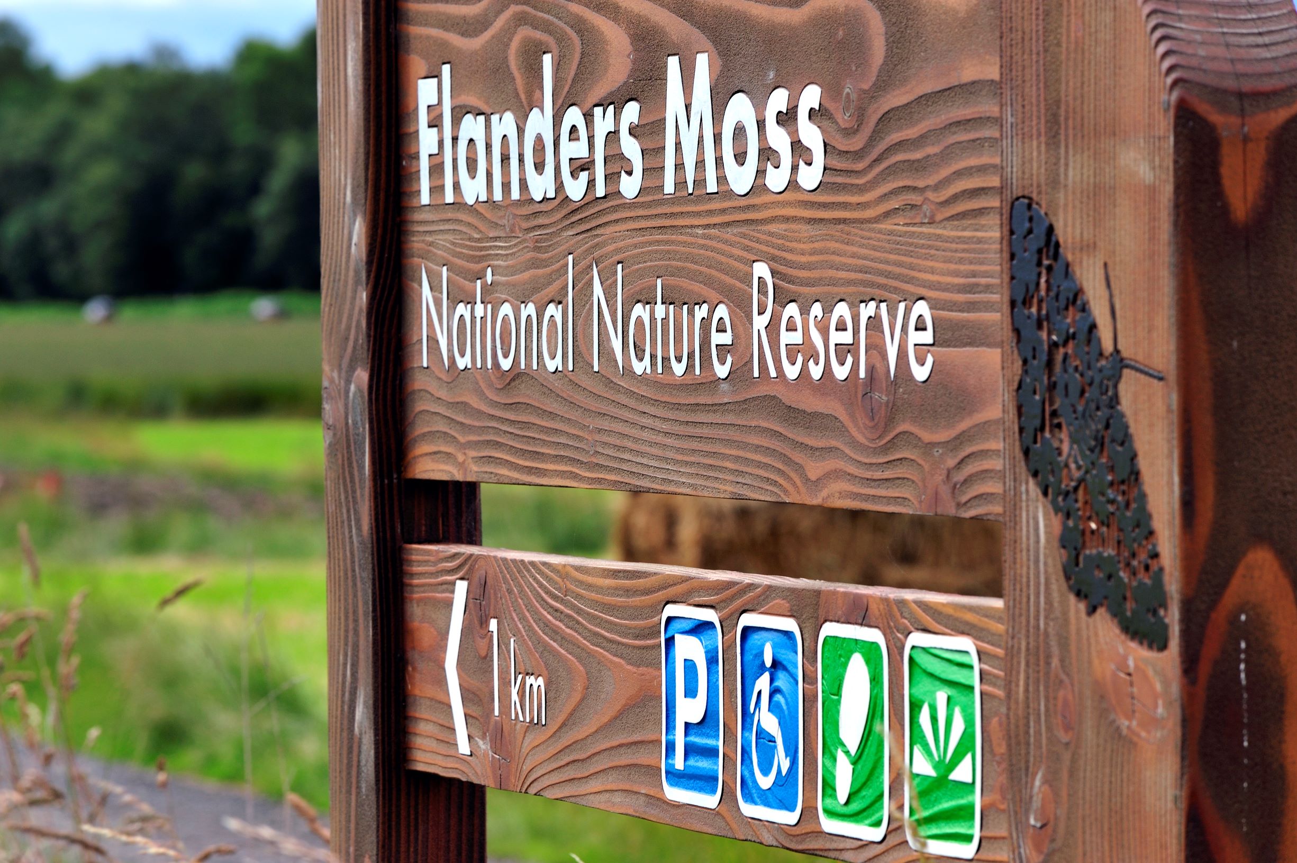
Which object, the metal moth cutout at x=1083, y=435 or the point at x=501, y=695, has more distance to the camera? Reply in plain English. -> Of the metal moth cutout at x=1083, y=435 and the point at x=501, y=695, the camera is farther from the point at x=501, y=695.
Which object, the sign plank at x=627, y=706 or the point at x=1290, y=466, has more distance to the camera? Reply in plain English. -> Of the sign plank at x=627, y=706 and the point at x=1290, y=466, the camera is farther from the sign plank at x=627, y=706.
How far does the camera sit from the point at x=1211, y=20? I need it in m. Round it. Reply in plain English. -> From the lens, the point at x=1211, y=20 is about 1.62 m away.
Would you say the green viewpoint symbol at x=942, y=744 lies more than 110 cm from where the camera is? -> yes
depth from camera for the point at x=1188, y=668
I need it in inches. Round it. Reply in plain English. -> The range from the camera to the point at x=1188, y=668 is 63 in.
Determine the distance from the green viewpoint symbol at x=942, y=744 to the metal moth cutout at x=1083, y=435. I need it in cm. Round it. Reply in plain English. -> The distance of the green viewpoint symbol at x=942, y=744 from the metal moth cutout at x=1083, y=435 is about 29 cm.
